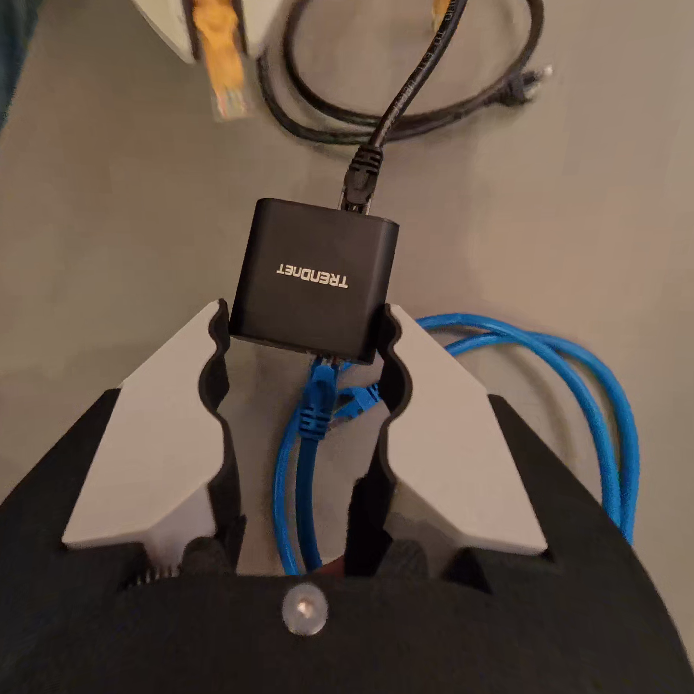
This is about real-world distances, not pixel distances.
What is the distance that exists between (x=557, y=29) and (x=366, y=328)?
0.229 m

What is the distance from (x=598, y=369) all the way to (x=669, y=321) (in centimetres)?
4.5

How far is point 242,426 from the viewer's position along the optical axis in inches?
7.36

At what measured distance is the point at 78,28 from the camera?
22.6 centimetres

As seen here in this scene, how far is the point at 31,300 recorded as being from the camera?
7.63 inches

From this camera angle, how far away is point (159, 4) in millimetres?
96

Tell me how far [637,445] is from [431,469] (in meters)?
0.156

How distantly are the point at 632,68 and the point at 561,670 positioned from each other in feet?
0.952

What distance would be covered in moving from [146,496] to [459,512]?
54 mm

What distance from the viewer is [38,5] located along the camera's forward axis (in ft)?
0.816

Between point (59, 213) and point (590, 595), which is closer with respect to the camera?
point (590, 595)

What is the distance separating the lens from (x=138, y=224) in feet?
0.671

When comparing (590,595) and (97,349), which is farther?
(97,349)

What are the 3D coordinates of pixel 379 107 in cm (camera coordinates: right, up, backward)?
(1.5, 13.5, -22.1)

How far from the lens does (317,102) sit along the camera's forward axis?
8.42 inches

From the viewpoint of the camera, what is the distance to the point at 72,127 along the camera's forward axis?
214 mm

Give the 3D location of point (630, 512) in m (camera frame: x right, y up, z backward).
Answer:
(0.117, -0.071, -0.182)

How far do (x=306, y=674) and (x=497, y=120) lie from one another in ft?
0.833

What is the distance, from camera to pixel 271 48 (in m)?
0.228

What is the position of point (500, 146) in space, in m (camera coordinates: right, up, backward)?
(0.079, 0.108, -0.219)
